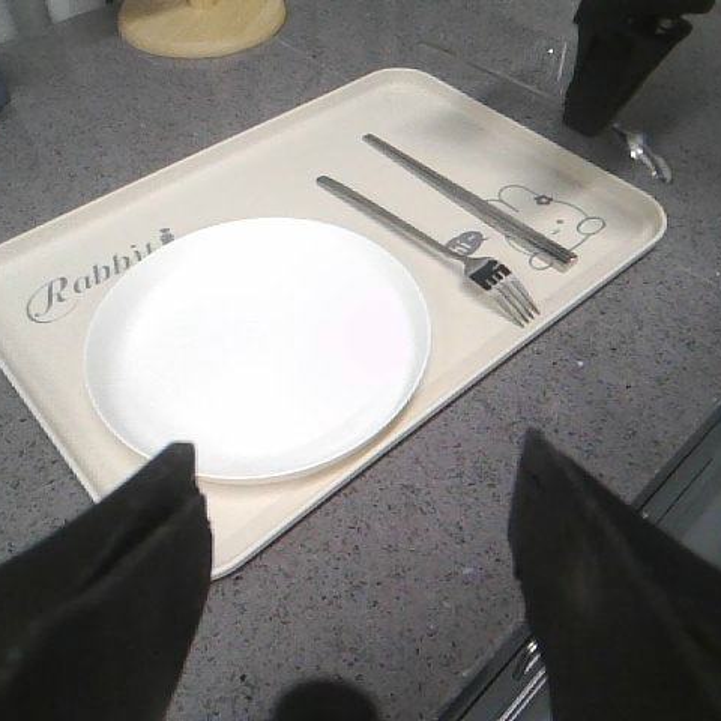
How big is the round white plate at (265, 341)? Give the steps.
Real span ≈ 18.1 cm
Edges: (86, 349), (428, 349)
Span in the image = 428 - 86 = 342 px
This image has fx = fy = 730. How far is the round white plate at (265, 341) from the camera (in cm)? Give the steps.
Distance = focal length * real span / span in the image = 730 * 18.1 / 342 = 38.6 cm
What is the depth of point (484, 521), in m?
0.341
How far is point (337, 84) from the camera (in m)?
0.599
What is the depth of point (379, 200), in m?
0.497
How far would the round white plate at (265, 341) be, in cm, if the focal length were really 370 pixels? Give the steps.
Distance = focal length * real span / span in the image = 370 * 18.1 / 342 = 19.6 cm
